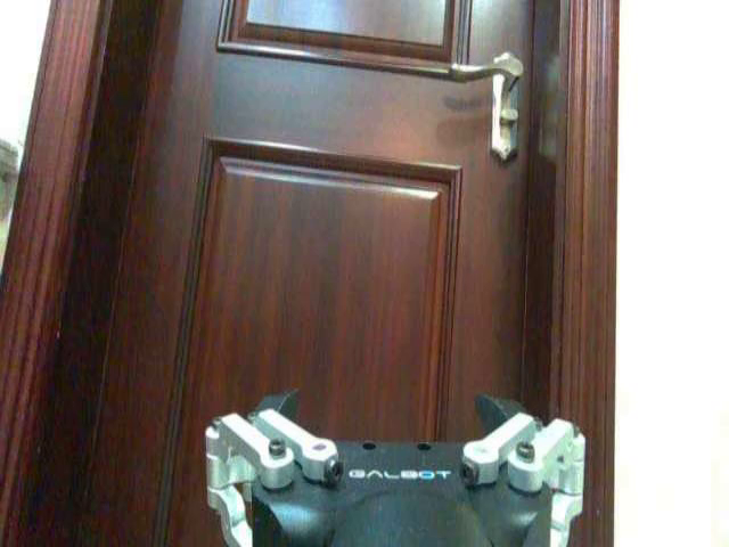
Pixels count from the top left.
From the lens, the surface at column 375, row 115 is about 25.3 inches away.
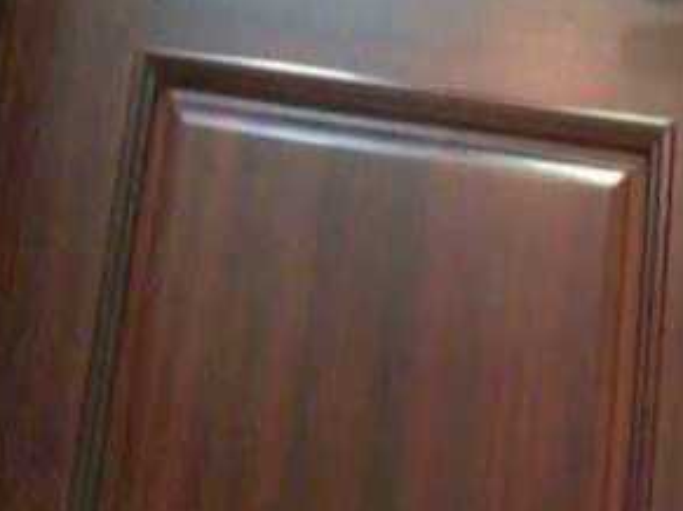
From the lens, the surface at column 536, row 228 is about 23.6 inches away.
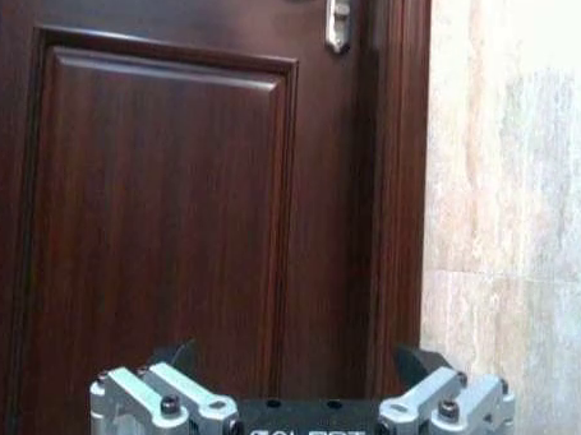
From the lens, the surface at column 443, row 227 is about 26.1 inches away.
